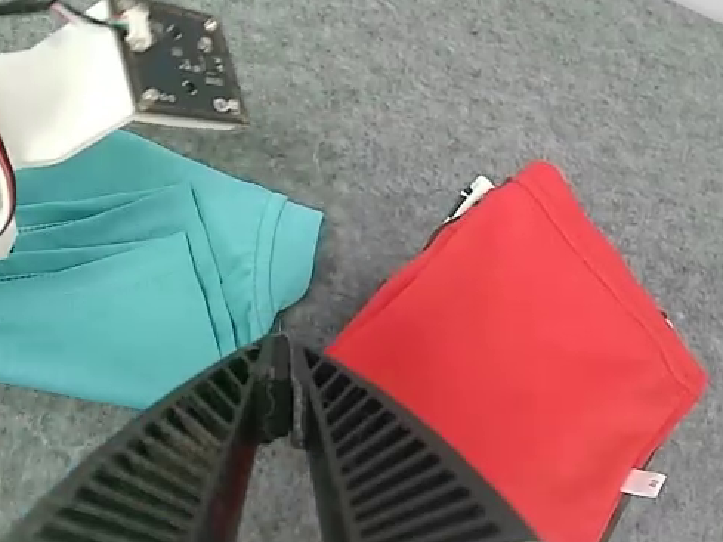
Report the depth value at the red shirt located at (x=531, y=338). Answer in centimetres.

It's 32.8 centimetres away.

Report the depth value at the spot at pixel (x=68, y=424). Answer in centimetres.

It's 29.1 centimetres away.

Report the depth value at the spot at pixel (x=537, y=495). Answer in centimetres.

It's 30.3 centimetres away.

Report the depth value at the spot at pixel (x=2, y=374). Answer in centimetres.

It's 28.1 centimetres away.

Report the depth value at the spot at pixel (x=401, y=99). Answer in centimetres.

It's 41.7 centimetres away.

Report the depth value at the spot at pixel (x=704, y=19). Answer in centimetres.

It's 56.8 centimetres away.

